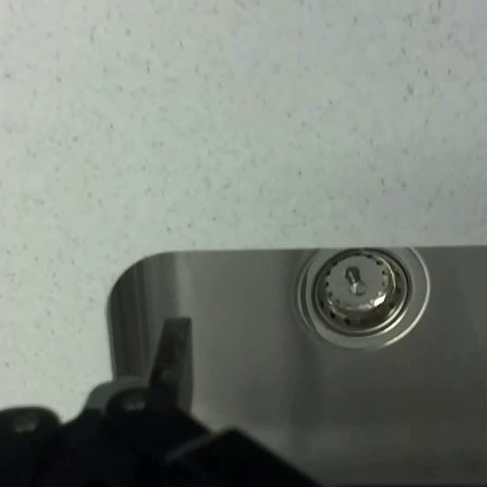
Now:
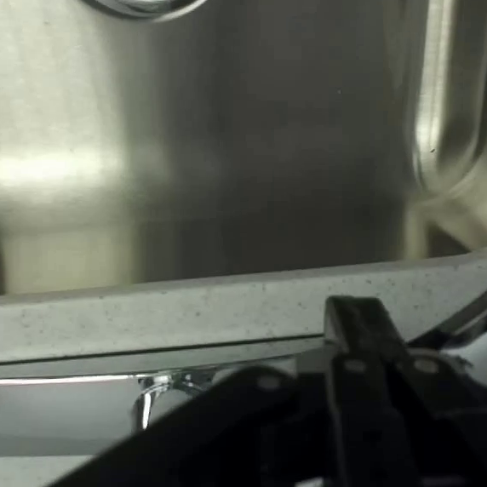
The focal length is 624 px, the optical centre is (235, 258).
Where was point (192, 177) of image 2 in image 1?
[369, 449]
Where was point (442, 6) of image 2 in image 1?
out of view
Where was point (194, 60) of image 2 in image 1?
[380, 375]
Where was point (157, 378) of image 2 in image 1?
out of view
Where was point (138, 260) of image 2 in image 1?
out of view
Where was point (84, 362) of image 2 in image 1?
out of view
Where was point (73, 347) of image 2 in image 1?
out of view
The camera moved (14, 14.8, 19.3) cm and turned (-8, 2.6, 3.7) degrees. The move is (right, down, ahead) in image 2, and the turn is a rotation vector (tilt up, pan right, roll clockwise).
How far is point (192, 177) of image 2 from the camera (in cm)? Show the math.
Match in image 1: (369, 449)
Lens distortion: small
Without the rotation = (369, 449) rotated by (8, -2.6, -3.7) degrees = (345, 348)
Shift in y = 348 - 177 = 171 px
Pixels from centre = 348 - 258 = 90 px
Depth = (focal length * move down - pixels from centre * move ahead) / shift = (624 * 14.8 - 90 * 19.3) / 171 = (9235.2 - 1737) / 171 = 7498.2 / 171 = 43.8 cm
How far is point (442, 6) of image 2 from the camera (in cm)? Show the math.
Match in image 1: out of view, so can't triangulate
Depth: about 38.0 cm
